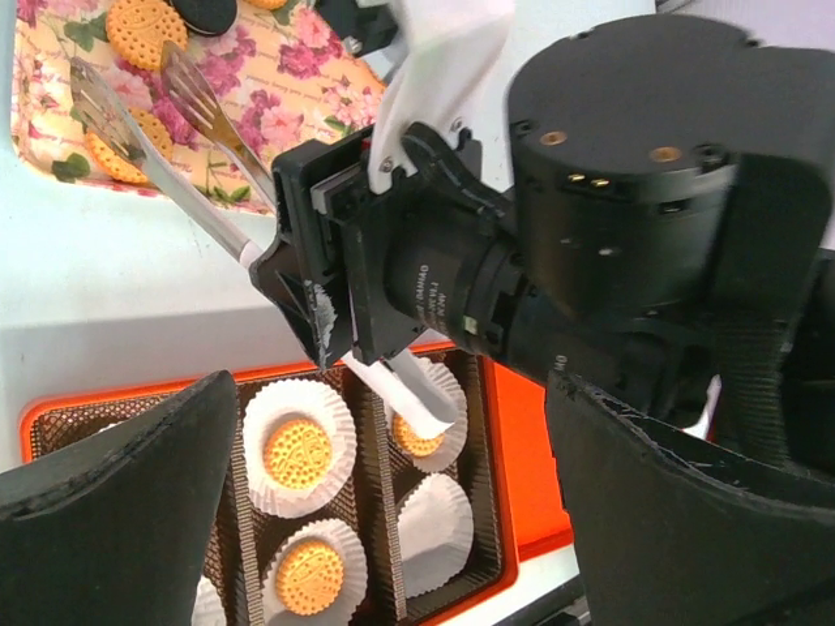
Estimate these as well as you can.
Prompt: Which is nearer the left edge of the frame, the white paper liner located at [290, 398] or the orange cookie located at [145, 33]? Return JSON.
Response: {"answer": "the orange cookie"}

Prompt: Trimming a strip off just one side edge, which side, left or right, would you crop to cut out the orange cookie located at [145, 33] but keep the white paper liner? Return JSON.
Response: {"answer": "left"}

Prompt: If the gripper closed right now aiming at the tan cookie located at [309, 574], on which side of the tan cookie located at [309, 574], from the camera's view, would the gripper close, left or right? Return JSON.
Response: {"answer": "right"}

